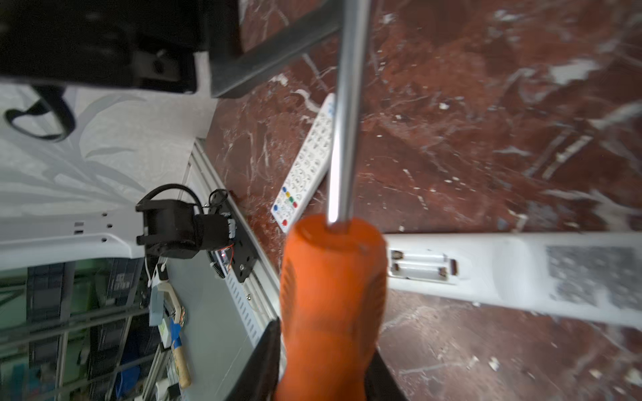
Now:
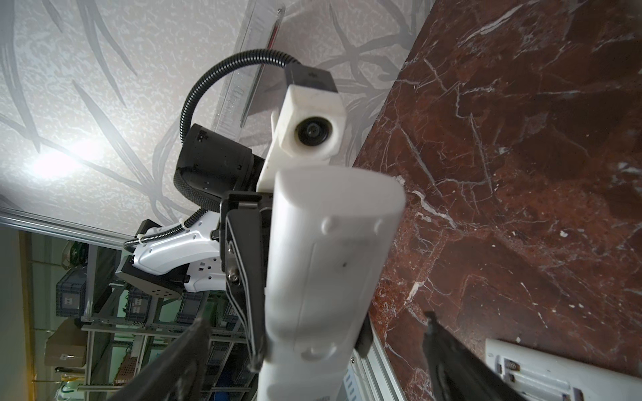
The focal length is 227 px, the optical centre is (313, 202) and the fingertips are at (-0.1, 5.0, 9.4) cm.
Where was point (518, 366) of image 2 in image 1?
[402, 254]
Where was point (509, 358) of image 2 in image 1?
[395, 249]
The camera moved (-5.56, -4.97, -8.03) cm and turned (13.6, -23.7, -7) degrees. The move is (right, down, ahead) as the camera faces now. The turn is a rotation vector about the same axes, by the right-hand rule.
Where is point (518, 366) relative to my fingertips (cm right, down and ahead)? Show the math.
In image 1: (402, 254)
Lens distortion: small
With the camera's turn undone = (402, 254) rotated by (-13.6, 23.7, 7) degrees = (547, 369)
Disparity in x = 547 - 518 = 29 px
Pixels from centre = 547 - 313 = 234 px
Depth = (focal length · move right - pixels from centre · move ahead) / disparity = (227 · (-5.56) - 234 · (-8.03)) / 29 = (-1262.12 - (-1879.02)) / 29 = 616.9 / 29 = 21.3 cm
Right of the camera ≈ 19.5 cm
Down from the camera ≈ 14.5 cm
From the fingertips = (right, down, depth) - fingertips = (19.5, 14.5, 21.3) - (-0.1, 5.0, 9.4) = (19.6, 9.5, 11.9) cm
Between the fingers? no
